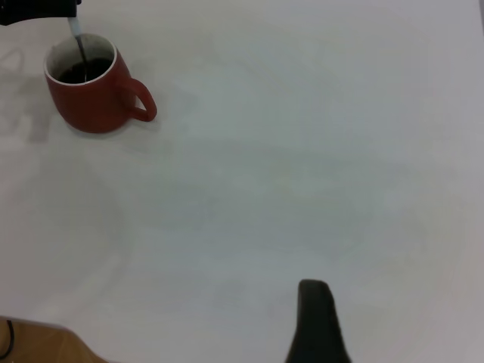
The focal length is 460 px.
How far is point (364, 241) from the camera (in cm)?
49.9
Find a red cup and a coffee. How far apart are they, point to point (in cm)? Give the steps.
Red cup: pixel (96, 106), depth ~ 52.0 cm
Coffee: pixel (79, 73), depth ~ 55.1 cm
Gap in the image plane ~ 5.2 cm
Depth gap = 55.1 - 52.0 = 3.1 cm
Total distance = sqrt(gap in the image plane**2 + depth gap**2) = sqrt(5.2**2 + 3.1**2) = 6.1 cm
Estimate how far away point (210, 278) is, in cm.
47.7
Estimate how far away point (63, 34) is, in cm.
64.9
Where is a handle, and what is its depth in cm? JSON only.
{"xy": [130, 85], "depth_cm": 52.0}
